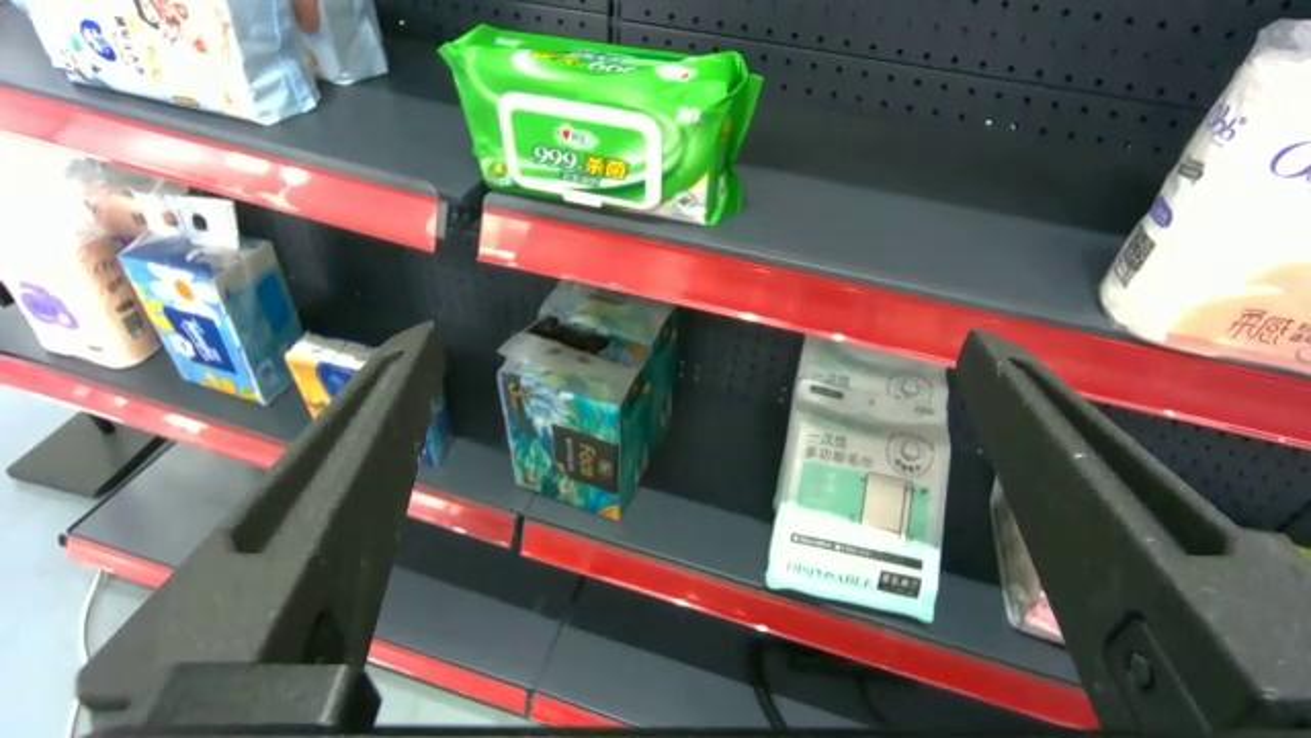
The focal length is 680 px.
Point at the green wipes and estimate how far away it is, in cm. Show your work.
Location: (601, 119)
Opposite edges: (463, 111), (744, 141)
Apparent size = √((744 - 463)² + (141 - 111)²) = 283 px
Actual size ≈ 18.9 cm
Distance from the camera = focal length · actual size / apparent size = 680 · 18.9 / 283 = 45.4 cm
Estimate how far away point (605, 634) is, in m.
0.99
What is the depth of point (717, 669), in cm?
96.7
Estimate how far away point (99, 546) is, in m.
1.02
